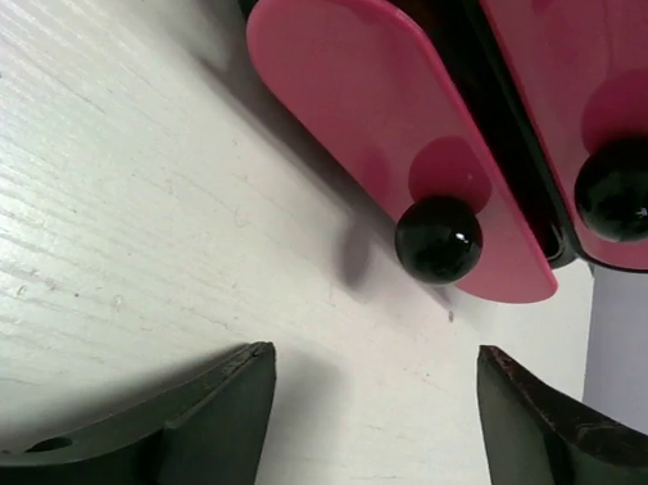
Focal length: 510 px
fingers to the bottom pink drawer at (349, 102) how far
Give it in inches.
=> approximately 2.8 inches
